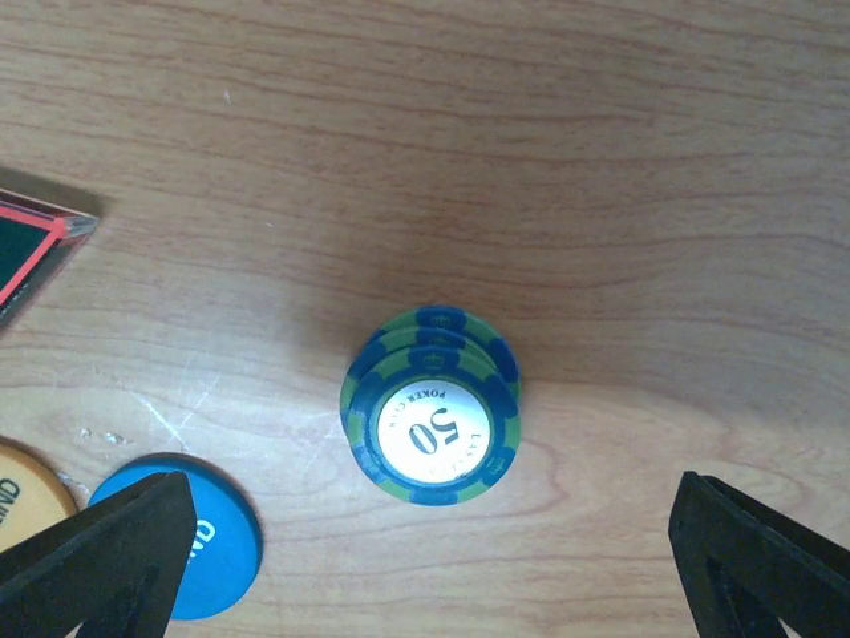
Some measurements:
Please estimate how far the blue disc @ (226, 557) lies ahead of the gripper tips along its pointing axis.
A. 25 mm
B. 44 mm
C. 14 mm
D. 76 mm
A
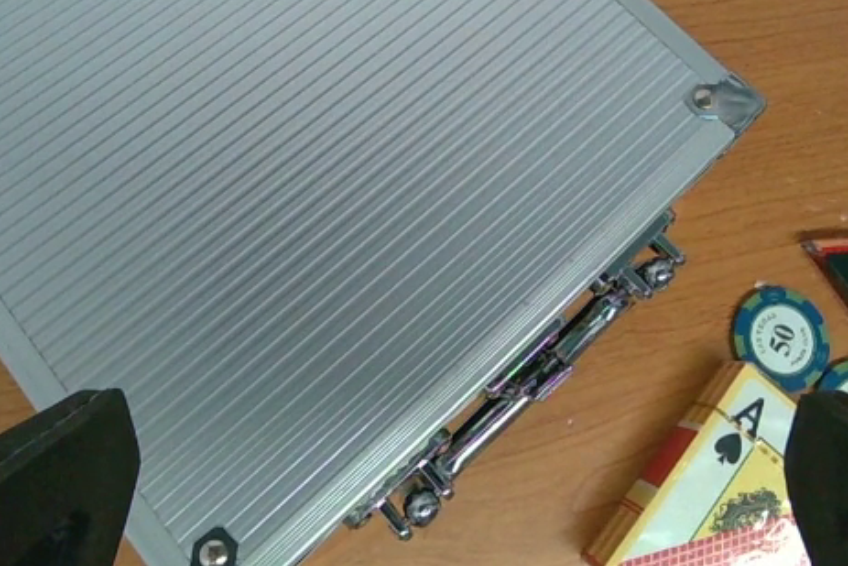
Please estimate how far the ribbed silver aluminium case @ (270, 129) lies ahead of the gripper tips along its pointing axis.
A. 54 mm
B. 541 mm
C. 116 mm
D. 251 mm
C
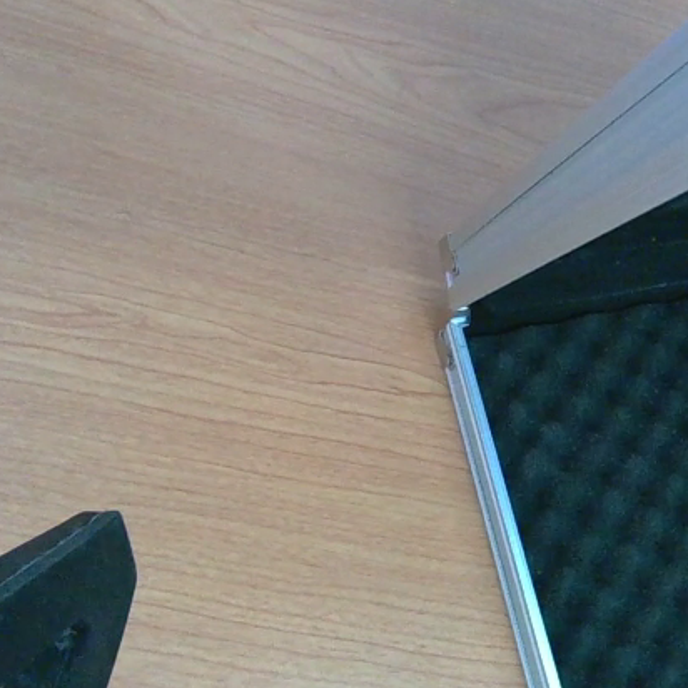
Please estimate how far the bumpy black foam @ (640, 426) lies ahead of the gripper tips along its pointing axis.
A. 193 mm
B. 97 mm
A
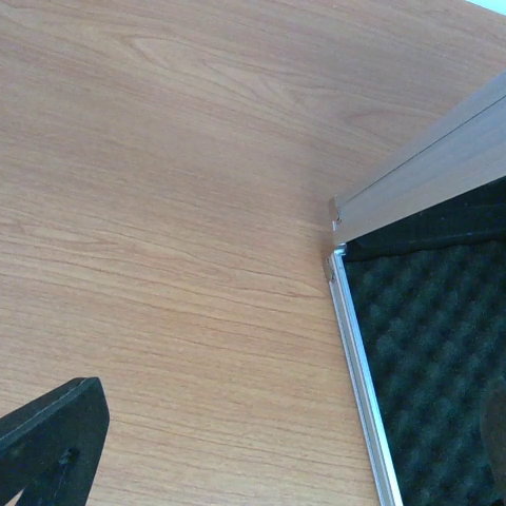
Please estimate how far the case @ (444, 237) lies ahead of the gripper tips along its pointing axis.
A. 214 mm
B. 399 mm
A
